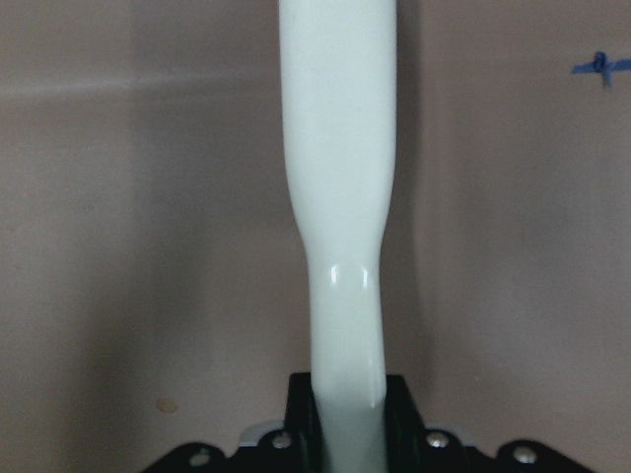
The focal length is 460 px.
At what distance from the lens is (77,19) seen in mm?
213

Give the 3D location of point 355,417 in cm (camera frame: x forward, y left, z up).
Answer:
(14.6, -1.2, -5.7)

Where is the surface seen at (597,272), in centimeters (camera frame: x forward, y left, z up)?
(23.0, -14.1, -1.7)

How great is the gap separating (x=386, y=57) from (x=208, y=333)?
0.485ft

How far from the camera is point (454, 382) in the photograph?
0.749ft

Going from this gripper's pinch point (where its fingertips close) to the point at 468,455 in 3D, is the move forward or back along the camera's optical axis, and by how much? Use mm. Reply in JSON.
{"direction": "back", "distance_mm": 53}

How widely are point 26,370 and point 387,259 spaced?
0.182 m

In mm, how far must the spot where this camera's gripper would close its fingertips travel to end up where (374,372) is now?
19

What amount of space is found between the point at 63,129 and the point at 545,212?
0.236 m

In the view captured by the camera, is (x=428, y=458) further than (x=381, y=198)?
No

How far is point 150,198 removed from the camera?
218 mm

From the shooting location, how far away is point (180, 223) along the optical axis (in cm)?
21.9

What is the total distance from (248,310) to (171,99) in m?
0.108

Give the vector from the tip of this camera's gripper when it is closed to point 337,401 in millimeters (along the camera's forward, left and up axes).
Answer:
(-14, 6, 5)

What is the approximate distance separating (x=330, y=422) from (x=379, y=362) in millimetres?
24

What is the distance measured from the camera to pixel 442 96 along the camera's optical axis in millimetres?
222

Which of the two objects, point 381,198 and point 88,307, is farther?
point 88,307

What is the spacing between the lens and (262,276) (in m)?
0.222

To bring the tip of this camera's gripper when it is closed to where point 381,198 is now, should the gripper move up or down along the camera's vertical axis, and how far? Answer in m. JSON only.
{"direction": "up", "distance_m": 0.071}

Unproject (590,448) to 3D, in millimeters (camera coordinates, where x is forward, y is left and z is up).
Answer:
(233, -139, -108)

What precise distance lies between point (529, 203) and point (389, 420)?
5.58 inches

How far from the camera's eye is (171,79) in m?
0.216

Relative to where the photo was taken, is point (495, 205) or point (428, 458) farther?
point (495, 205)

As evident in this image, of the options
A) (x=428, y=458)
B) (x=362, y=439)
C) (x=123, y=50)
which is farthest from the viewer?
(x=123, y=50)

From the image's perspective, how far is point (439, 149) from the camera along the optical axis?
0.223 m

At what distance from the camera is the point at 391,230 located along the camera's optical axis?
224mm

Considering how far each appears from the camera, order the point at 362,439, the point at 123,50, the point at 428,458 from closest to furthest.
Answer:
1. the point at 428,458
2. the point at 362,439
3. the point at 123,50
